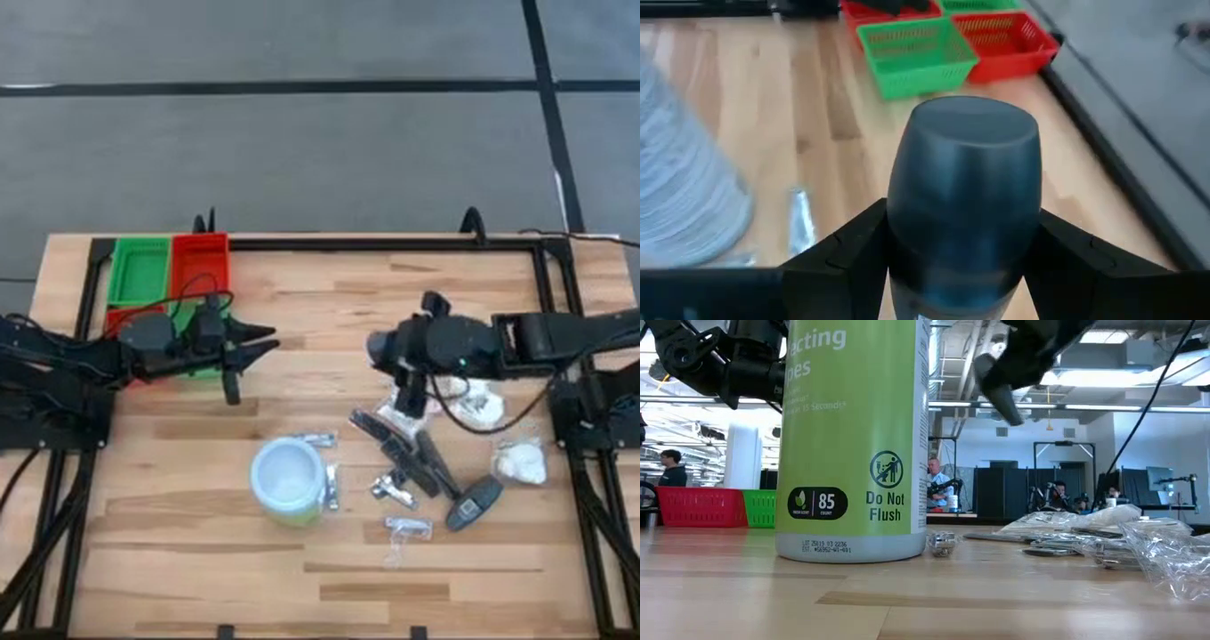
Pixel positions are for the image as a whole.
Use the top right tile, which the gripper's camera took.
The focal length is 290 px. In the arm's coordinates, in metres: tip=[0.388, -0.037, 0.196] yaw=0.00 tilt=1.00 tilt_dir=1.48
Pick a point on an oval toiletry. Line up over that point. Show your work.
Oval toiletry: at (963, 200)
Going straight down, the gripper lands at: (952, 210)
Error right in the image ≈ -0.008 m (measured parallel to the ground, though from here the point appears right of the landing spot)
Error up in the image ≈ -0.017 m (measured parallel to the ground, though from here the point appears above the landing spot)
Image right, in the arm's axes = (cos(yaw), sin(yaw)) = (cos(0.00), sin(0.00)) = (1.000, 0.000)
Image up, in the arm's axes = (-sin(yaw), cos(yaw)) = (0.000, 1.000)
Move = error right * image right + error up * image up = -0.008 * (1.000, 0.000) + (-0.017) * (0.000, 1.000) = (-0.008, -0.017) m
New position = tip + move = (0.388, -0.037) + (-0.008, -0.017) = (0.380, -0.054) m
Distance to move = sqrt((-0.008)^2 + (-0.017)^2) = 0.019 m
Lined up to begin with (within 0.02 m)? 0.019 < 0.02, so yes
